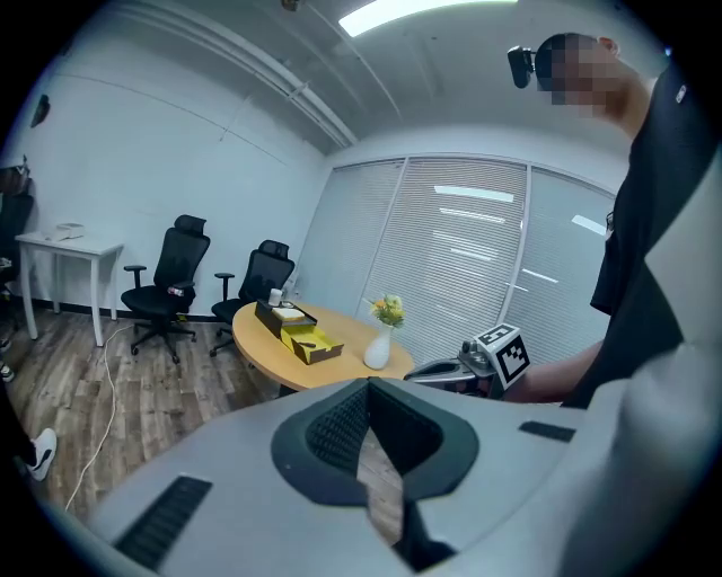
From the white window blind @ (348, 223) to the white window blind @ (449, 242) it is 1055 millimetres.
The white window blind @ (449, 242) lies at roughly 1169 millimetres from the camera.
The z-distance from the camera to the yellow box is 675 millimetres.
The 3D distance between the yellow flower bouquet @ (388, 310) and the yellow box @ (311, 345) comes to 350 millimetres.
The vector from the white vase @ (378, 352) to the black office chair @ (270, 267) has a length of 1568 millimetres.
